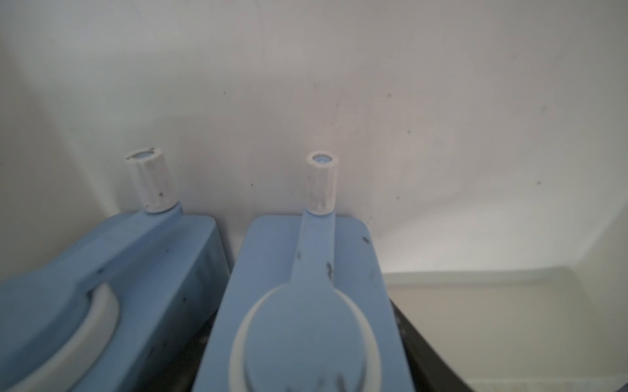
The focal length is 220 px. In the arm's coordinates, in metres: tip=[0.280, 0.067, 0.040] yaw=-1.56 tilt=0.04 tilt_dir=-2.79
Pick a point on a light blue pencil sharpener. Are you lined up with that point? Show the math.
Light blue pencil sharpener: at (99, 316)
Spot straight below the gripper: (307, 260)
Offset right in the image ≈ -0.053 m
Offset up in the image ≈ 0.039 m (measured in the arm's xy plane; from this camera angle, the point appears below the landing spot)
Image right, in the arm's axes = (cos(yaw), sin(yaw)) = (cos(-1.56), sin(-1.56)) = (0.011, -1.000)
Image up, in the arm's axes = (-sin(yaw), cos(yaw)) = (1.000, 0.011)
Move = offset right × image right + offset up × image up = -0.053 × (0.011, -1.000) + 0.039 × (1.000, 0.011) = (0.038, 0.053) m
Target = tip + move = (0.280, 0.067) + (0.038, 0.053) = (0.318, 0.120) m
Distance to move = √(0.038² + 0.053²) = 0.065 m
Lined up (within 0.02 m)? 0.065 ≥ 0.02, so no
